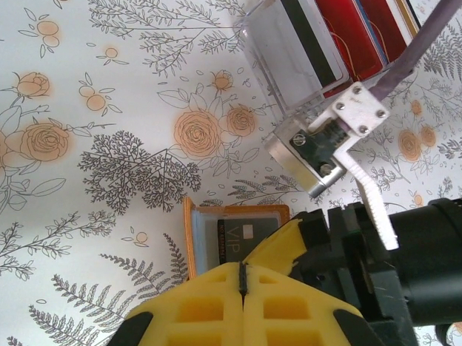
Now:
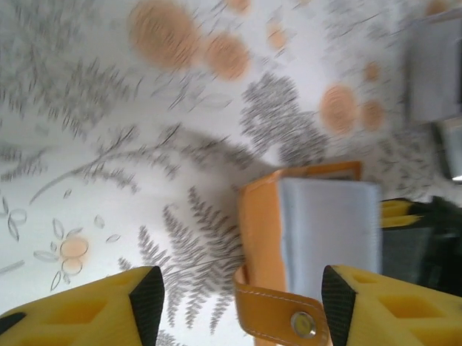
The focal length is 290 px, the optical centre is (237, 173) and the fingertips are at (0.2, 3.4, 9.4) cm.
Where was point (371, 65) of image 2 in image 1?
[218, 76]
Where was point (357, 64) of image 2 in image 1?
[202, 82]
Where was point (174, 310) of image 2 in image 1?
out of view
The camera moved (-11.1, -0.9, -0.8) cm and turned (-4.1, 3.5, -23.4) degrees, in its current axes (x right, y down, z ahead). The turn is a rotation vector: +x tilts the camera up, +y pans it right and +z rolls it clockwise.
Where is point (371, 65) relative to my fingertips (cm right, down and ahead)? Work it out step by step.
In image 1: (218, 76)
Lens distortion: small
Corrected for the turn = (218, 76) rotated by (4.1, -3.5, 23.4) degrees = (245, 50)
Shift in x = 245 - 371 = -126 px
Pixels from centre = 245 - 237 = 8 px
Depth = (focal length × move right - pixels from centre × move ahead) / shift = (290 × (-11.1) - 8 × (-0.8)) / (-126) = (-3219 - (-6.4)) / (-126) = -3212.6 / (-126) = 25.5 cm
Right of the camera ≈ 11.9 cm
Down from the camera ≈ -9.6 cm
Offset = (right, down, depth) - fingertips = (11.9, -9.6, 25.5) - (0.2, 3.4, 9.4) = (11.7, -13.0, 16.1) cm
If I closed now, would that point be between the fingertips? no
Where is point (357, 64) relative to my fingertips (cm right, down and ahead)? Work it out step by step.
In image 1: (202, 82)
Lens distortion: small
Corrected for the turn = (202, 82) rotated by (4.1, -3.5, 23.4) degrees = (228, 48)
Shift in x = 228 - 357 = -129 px
Pixels from centre = 228 - 237 = -9 px
Depth = (focal length × move right - pixels from centre × move ahead) / shift = (290 × (-11.1) - (-9) × (-0.8)) / (-129) = (-3219 - 7.2) / (-129) = -3226.2 / (-129) = 25.0 cm
Right of the camera ≈ 10.5 cm
Down from the camera ≈ -9.5 cm
Offset = (right, down, depth) - fingertips = (10.5, -9.5, 25.0) - (0.2, 3.4, 9.4) = (10.3, -12.9, 15.6) cm
If I closed now, would that point be between the fingertips? no
